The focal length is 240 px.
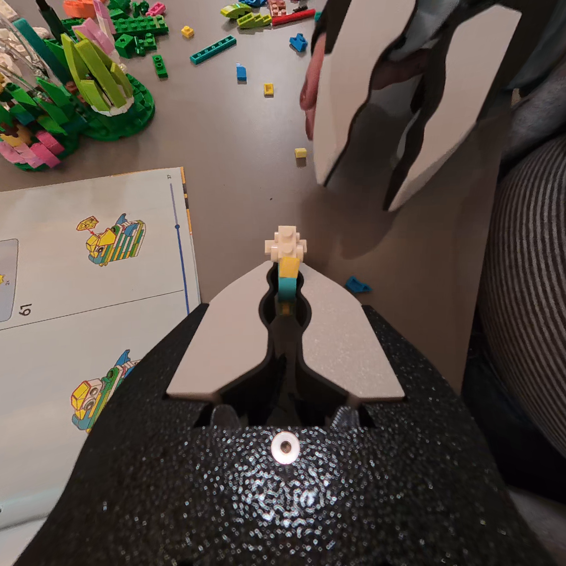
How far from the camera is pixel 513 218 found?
0.169 metres

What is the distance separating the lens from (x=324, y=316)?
0.089m

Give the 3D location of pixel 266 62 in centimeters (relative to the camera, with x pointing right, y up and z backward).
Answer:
(-1.5, 20.1, -21.6)

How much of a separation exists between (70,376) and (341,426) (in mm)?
146

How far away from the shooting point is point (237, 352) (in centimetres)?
7.5

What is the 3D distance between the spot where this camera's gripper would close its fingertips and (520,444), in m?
0.234

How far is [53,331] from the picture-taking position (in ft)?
0.444

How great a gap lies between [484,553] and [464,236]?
0.606 ft

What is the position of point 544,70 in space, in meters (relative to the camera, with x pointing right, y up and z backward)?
(0.222, 0.180, -0.201)

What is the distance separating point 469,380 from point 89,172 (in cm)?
34.9

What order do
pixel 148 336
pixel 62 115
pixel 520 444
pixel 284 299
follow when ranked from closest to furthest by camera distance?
pixel 284 299
pixel 148 336
pixel 62 115
pixel 520 444

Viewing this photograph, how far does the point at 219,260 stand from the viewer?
0.514 feet

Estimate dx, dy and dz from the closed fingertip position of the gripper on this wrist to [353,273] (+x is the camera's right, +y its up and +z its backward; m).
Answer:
(0.047, -0.003, -0.015)

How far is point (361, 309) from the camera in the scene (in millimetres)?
93

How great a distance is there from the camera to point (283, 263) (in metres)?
0.103

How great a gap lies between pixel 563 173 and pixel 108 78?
30.3 cm

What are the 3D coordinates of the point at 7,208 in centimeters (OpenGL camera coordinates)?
(-18.4, 5.0, -15.9)

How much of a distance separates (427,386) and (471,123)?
13.2 cm

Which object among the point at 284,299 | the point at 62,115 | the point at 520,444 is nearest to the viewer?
the point at 284,299

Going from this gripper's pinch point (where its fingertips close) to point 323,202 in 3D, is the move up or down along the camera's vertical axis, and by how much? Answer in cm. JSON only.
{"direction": "up", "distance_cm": 4.9}

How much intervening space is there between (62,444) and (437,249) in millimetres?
249

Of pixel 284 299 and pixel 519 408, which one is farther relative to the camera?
pixel 519 408

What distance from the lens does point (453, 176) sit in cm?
18.9

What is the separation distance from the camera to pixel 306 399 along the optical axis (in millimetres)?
76

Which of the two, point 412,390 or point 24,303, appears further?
point 24,303

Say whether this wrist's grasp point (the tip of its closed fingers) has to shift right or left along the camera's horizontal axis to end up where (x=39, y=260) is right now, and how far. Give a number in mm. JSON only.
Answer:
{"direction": "left", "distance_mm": 153}

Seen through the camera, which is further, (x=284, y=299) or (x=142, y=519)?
(x=284, y=299)
